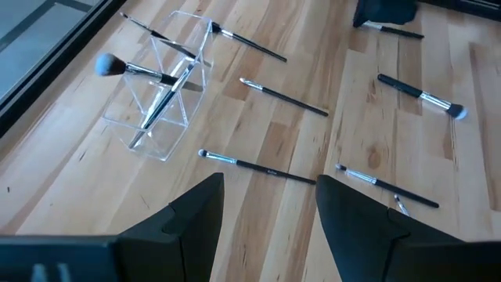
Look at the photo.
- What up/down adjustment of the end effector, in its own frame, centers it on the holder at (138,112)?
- 2.4 cm down
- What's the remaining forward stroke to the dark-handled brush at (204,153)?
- 21.0 cm
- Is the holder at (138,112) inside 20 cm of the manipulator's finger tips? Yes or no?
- no
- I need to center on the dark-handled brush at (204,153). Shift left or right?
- left
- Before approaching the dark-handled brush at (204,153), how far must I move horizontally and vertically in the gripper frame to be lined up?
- 7.3 cm left and 7.0 cm down
